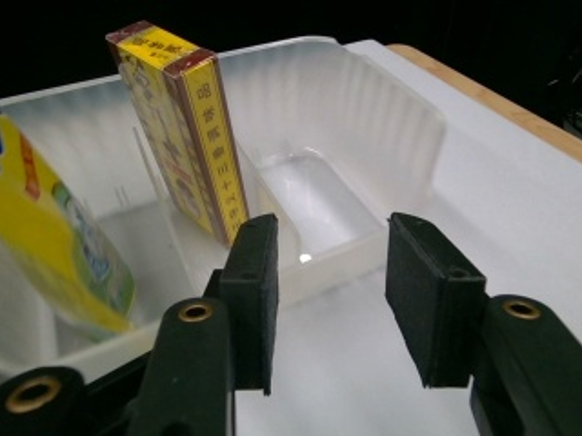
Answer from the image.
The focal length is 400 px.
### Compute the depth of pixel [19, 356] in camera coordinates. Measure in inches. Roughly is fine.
Around 7 inches.

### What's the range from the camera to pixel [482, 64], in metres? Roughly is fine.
Around 1.30 metres.

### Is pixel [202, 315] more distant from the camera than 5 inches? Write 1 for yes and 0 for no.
0

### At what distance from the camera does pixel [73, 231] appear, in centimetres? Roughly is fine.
Around 14 centimetres.

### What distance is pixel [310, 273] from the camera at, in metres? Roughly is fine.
Around 0.20 metres.

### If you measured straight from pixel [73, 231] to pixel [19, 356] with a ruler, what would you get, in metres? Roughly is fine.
Around 0.08 metres.

